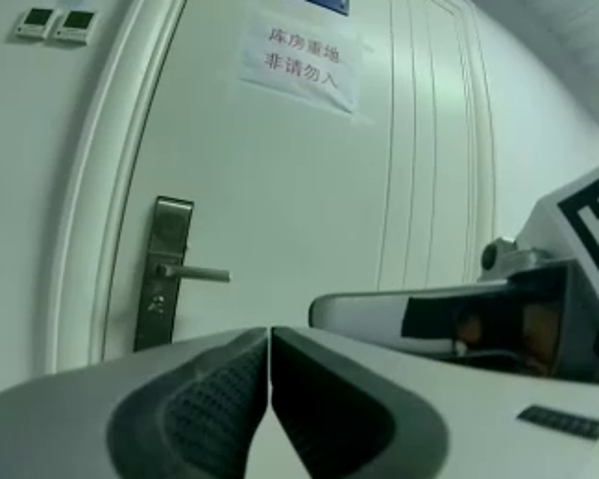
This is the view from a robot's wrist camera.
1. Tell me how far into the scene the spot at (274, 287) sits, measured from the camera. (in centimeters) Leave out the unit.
57.0
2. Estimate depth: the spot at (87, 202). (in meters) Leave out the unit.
0.419
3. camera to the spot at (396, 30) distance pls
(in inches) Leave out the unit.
26.9
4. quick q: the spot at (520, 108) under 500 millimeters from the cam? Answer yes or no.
no
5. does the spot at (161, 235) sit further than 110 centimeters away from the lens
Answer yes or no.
no
